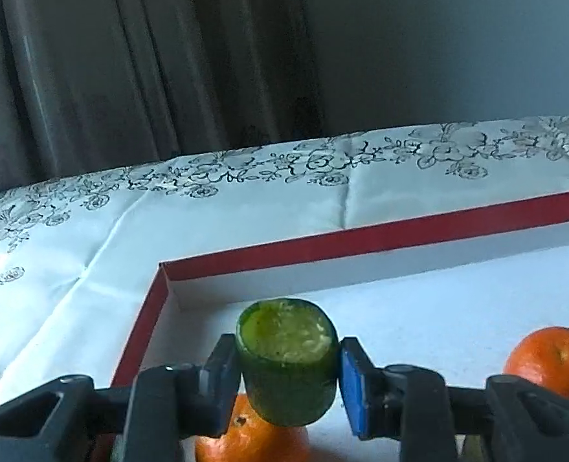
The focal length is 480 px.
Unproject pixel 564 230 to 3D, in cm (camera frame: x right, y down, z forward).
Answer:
(17.4, 0.0, 26.5)

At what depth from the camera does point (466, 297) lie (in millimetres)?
249

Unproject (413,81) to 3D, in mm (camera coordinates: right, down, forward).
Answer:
(302, -351, 1071)

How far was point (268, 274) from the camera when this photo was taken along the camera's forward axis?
0.925ft

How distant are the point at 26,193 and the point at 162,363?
0.418 metres

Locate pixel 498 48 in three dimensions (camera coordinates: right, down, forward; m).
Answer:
(0.459, -0.394, 0.917)

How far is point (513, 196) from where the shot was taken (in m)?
0.337

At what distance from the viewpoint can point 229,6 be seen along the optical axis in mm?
989

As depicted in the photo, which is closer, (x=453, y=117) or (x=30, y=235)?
(x=30, y=235)

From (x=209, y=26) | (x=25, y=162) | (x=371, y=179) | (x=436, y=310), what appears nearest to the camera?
(x=436, y=310)

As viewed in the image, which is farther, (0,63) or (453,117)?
(453,117)

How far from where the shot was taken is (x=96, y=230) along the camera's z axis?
0.413 m

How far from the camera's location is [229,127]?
1.041 m

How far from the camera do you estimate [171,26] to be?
2.629 ft

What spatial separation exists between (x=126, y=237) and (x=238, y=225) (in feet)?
0.323

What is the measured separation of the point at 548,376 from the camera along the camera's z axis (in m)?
0.158

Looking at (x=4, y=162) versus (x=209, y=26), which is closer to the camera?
(x=4, y=162)

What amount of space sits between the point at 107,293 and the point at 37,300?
63 millimetres

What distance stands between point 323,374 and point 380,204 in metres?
0.246

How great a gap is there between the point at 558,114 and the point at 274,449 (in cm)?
102.0

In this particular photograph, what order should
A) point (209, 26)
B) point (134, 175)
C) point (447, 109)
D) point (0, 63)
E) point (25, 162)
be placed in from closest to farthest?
point (134, 175)
point (0, 63)
point (25, 162)
point (209, 26)
point (447, 109)

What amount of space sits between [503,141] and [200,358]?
0.347m

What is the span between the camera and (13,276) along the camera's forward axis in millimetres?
371
